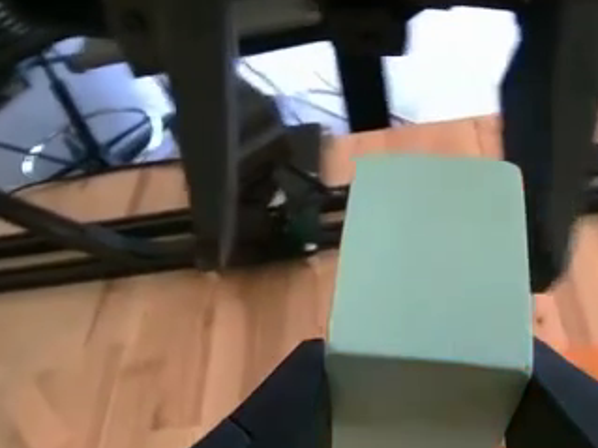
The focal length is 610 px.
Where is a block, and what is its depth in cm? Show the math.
Location: (430, 317)
Edges: (334, 302), (530, 320)
Size in pixels = sqrt((530 - 334)^2 + (320 - 302)^2) = 197 px
Actual size: about 2.9 cm
Depth = focal length * actual size / size in pixels = 610 * 2.9 / 197 = 9.0 cm
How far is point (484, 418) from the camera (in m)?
0.10
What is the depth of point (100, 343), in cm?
59.2
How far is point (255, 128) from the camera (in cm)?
52.5
